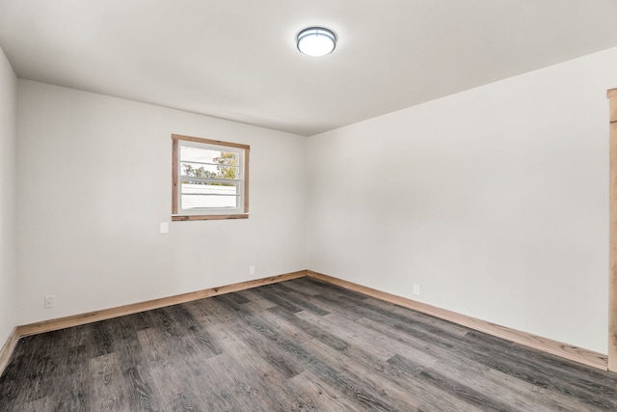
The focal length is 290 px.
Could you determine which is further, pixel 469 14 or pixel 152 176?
pixel 152 176

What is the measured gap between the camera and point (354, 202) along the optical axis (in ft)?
14.8

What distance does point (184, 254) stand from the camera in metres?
3.90

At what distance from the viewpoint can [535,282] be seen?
2682mm

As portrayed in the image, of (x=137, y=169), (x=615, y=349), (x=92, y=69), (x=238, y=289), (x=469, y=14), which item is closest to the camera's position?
(x=469, y=14)

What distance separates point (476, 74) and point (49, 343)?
15.9 ft

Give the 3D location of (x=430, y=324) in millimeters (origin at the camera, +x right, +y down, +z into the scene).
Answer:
(1357, 1320, 3180)

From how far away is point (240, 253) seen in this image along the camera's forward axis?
4484 mm

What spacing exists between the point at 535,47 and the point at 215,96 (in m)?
3.10

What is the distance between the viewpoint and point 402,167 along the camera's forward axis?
383 centimetres

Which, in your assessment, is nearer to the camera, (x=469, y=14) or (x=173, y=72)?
(x=469, y=14)

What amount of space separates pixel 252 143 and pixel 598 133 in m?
4.03

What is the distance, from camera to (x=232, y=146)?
438 cm

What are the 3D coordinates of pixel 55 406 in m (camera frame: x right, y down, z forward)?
(-1.67, 1.33, 1.89)

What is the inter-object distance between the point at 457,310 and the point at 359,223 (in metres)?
1.74

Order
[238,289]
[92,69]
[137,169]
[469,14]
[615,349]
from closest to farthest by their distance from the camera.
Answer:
1. [469,14]
2. [615,349]
3. [92,69]
4. [137,169]
5. [238,289]

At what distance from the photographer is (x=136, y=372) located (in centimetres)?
227

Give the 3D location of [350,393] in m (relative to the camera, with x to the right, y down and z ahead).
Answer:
(0.30, 1.33, 2.03)

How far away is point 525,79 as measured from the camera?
274cm

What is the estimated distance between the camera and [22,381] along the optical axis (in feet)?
7.04

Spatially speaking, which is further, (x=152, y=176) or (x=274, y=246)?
(x=274, y=246)

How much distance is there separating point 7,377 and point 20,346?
57 cm

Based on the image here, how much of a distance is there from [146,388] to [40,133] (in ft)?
9.01
